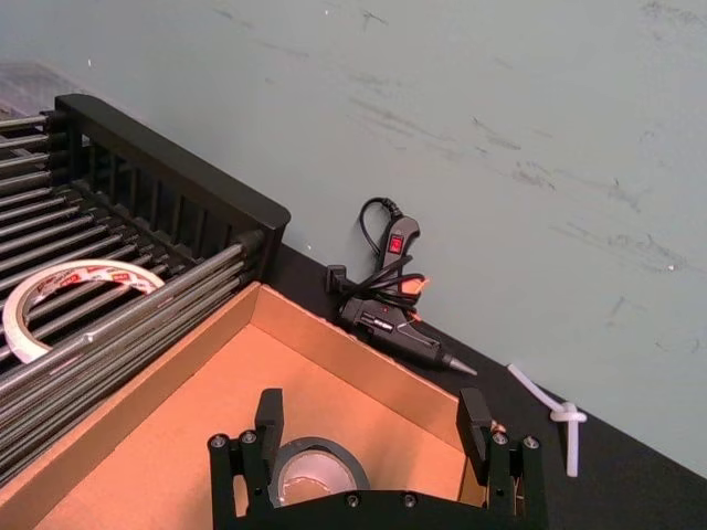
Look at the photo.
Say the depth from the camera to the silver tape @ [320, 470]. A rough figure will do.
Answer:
About 25 centimetres from the camera.
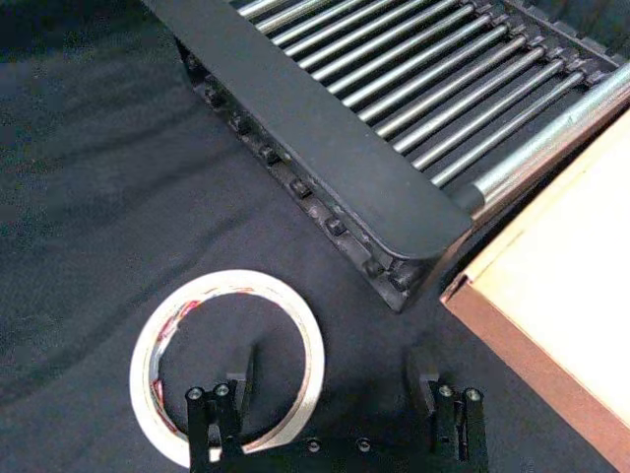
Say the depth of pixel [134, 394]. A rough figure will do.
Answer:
About 18 centimetres from the camera.
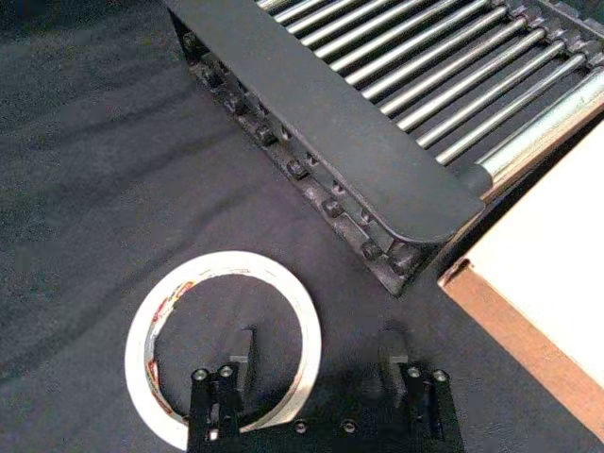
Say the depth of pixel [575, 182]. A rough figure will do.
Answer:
About 22 centimetres from the camera.
